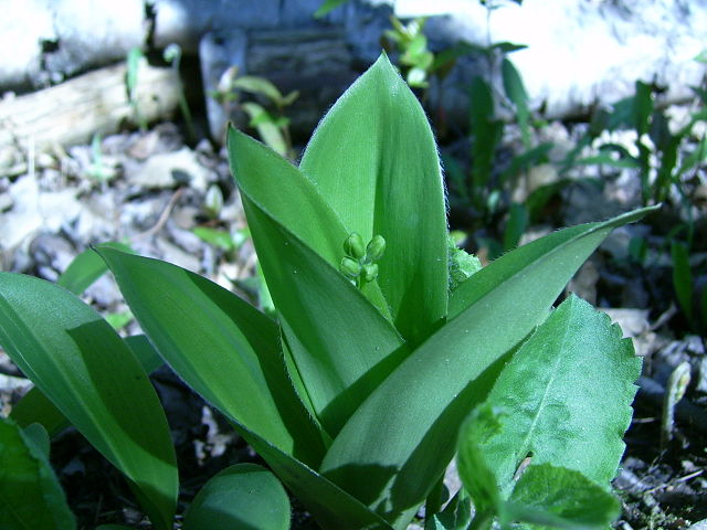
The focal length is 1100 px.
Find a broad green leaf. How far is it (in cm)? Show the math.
Position in the image: (388, 190)
Opposite edges: (357, 82), (428, 334)
Size in the image = √((428 − 357)² + (334 − 82)²) = 262 px
True size ≈ 11.5 cm
Depth = focal length × true size / size in the image = 1100 × 11.5 / 262 = 48.3 cm
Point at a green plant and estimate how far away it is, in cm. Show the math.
Position in the image: (257, 110)
Opposite edges: (225, 72), (294, 156)
Size in the image = √((294 − 225)² + (156 − 72)²) = 109 px
True size ≈ 9.1 cm
Depth = focal length × true size / size in the image = 1100 × 9.1 / 109 = 91.8 cm
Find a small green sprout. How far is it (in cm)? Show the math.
Position in the image: (361, 258)
Opposite edges: (356, 285), (375, 235)
Size in the image = √((375 − 356)² + (285 − 235)²) = 53 px
True size ≈ 2.2 cm
Depth = focal length × true size / size in the image = 1100 × 2.2 / 53 = 45.7 cm
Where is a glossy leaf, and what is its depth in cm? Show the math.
Position in the image: (447, 370)
Opposite edges: (352, 494), (644, 209)
Size in the image = √((644 − 352)² + (494 − 209)²) = 408 px
True size ≈ 16.3 cm
Depth = focal length × true size / size in the image = 1100 × 16.3 / 408 = 43.9 cm
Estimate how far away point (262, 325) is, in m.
0.491
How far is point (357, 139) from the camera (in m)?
0.489
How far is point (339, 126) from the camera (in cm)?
48.8
